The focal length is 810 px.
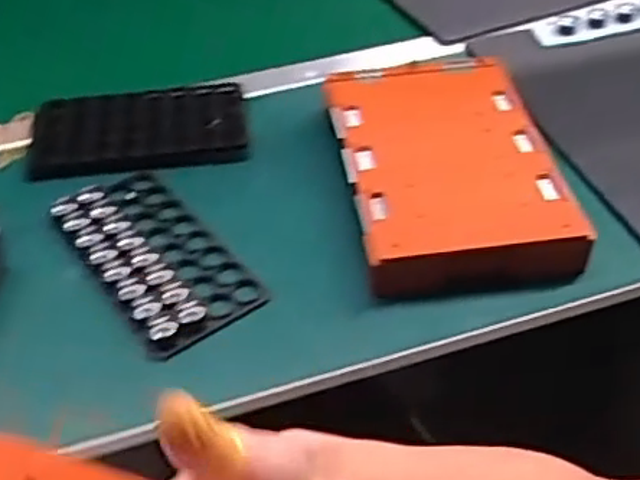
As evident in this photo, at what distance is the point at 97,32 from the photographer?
123.6 centimetres

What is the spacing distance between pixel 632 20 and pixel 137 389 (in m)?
0.60

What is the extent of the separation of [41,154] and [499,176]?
0.40 meters

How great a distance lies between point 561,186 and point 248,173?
266 mm

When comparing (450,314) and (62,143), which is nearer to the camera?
(450,314)

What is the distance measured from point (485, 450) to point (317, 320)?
172mm

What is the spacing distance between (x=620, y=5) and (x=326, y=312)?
0.48 meters

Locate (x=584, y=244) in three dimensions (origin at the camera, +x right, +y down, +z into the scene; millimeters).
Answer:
(191, 3, 591)

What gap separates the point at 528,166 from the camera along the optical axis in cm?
64.1

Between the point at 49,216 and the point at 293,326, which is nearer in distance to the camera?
the point at 293,326

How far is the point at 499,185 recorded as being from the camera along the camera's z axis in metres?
0.63

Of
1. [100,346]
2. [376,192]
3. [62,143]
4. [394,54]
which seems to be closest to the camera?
[100,346]

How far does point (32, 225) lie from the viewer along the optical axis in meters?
0.66

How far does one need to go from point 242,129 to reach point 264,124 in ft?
0.07

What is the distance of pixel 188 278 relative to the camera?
625 mm

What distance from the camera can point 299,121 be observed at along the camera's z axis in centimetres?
75.9

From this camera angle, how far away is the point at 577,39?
0.81m

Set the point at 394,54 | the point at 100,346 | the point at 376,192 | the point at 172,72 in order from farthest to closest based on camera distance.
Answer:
1. the point at 172,72
2. the point at 394,54
3. the point at 376,192
4. the point at 100,346

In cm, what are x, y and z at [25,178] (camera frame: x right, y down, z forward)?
(-26.1, -5.5, 71.6)

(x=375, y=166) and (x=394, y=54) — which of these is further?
(x=394, y=54)

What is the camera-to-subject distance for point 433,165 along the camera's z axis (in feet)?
2.13

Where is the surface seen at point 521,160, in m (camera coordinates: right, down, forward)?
(0.159, -0.063, 0.647)

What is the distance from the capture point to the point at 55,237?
0.65 meters
